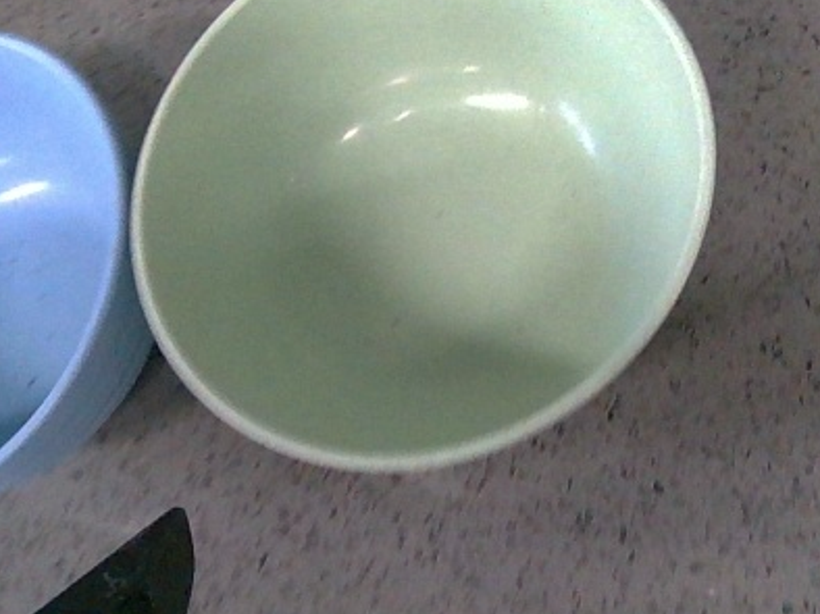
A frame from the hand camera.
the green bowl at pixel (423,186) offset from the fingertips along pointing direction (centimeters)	15
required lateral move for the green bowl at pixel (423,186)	left
